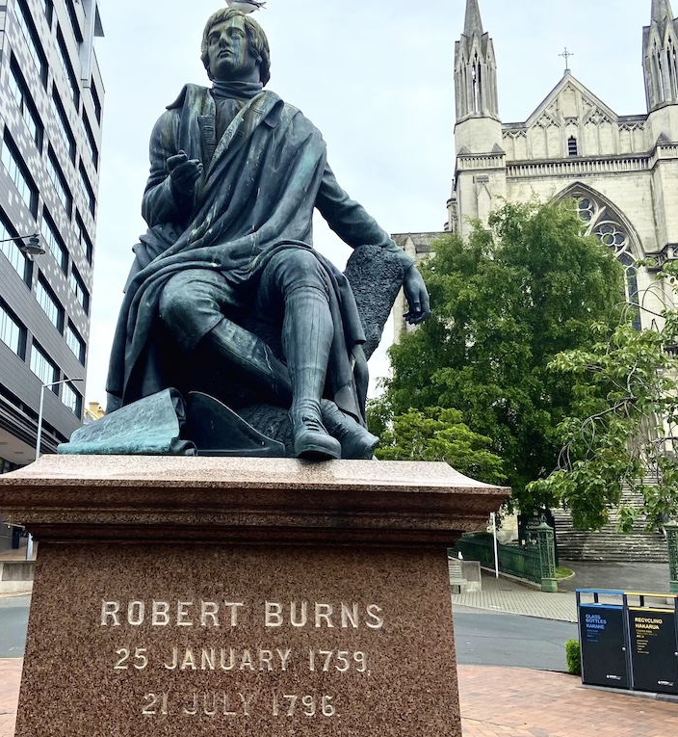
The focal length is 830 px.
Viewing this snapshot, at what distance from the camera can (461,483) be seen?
3.27 m

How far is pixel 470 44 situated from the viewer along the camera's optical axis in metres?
52.6

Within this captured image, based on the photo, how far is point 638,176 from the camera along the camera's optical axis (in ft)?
168

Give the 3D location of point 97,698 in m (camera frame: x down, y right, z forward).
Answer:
(1.18, -0.86, 2.96)

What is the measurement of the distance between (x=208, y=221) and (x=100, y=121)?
57186mm

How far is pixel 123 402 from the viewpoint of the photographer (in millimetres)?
4137

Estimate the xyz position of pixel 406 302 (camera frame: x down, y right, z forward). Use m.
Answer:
(-0.40, 0.42, 5.12)

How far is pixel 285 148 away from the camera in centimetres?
466

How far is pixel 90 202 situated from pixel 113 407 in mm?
52109

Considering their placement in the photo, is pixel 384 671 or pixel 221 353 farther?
pixel 221 353

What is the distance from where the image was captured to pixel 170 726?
2968 mm

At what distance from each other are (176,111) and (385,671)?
328 cm

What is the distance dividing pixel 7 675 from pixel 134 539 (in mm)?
7569

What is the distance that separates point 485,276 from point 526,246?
237 cm

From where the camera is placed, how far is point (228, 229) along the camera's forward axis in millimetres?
4414

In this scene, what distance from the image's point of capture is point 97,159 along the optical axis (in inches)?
2199

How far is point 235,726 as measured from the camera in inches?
118

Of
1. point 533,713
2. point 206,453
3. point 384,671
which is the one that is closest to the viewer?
point 384,671

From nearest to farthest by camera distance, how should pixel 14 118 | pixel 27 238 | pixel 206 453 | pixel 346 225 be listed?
pixel 206 453, pixel 346 225, pixel 27 238, pixel 14 118

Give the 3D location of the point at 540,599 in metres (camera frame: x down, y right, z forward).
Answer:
(6.00, 5.24, 21.76)

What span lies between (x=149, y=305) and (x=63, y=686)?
1.74 meters

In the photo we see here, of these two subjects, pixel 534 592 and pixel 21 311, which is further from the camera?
pixel 21 311
